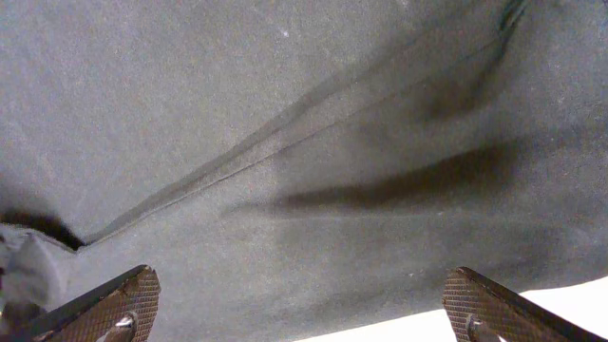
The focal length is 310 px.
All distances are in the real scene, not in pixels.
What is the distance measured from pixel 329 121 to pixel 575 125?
0.108 metres

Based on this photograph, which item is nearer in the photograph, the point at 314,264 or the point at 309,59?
the point at 309,59

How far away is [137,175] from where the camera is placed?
0.747ft

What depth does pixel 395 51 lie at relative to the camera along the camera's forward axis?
0.144 m

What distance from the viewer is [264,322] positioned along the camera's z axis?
0.230 metres

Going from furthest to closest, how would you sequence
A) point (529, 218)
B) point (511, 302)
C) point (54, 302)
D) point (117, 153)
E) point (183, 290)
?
point (54, 302), point (183, 290), point (117, 153), point (529, 218), point (511, 302)

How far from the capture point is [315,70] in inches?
6.28

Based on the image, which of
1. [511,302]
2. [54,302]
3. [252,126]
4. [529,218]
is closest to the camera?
[511,302]

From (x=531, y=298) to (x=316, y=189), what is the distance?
12.6 cm

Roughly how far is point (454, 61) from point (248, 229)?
0.504 ft

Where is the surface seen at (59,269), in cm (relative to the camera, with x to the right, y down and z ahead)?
(-24.0, 9.9, 30.3)

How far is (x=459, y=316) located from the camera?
0.089m

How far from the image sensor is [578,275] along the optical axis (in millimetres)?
148

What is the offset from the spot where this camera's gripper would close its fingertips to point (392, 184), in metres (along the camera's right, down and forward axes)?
(0.049, -0.027, 0.069)

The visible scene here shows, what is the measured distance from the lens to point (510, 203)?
5.82 inches

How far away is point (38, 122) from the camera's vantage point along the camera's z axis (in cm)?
24.7

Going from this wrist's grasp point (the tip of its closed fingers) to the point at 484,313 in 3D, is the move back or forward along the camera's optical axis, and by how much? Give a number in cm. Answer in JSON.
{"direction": "back", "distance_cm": 1.8}

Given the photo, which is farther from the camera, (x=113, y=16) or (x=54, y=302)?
(x=54, y=302)

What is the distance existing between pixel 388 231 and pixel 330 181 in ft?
0.140

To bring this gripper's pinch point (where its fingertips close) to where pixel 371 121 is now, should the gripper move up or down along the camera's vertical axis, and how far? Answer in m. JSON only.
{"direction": "up", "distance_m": 0.060}

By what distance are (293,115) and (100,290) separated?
0.401ft

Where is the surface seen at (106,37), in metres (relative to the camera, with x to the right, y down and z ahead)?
(-0.126, -0.086, 0.198)

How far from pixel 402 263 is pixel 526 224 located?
65mm

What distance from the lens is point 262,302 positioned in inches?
8.82

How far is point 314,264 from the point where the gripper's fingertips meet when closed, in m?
0.106

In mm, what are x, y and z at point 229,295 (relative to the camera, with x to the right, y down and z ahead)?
(-55, 96, 234)

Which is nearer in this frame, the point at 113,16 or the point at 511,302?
the point at 511,302
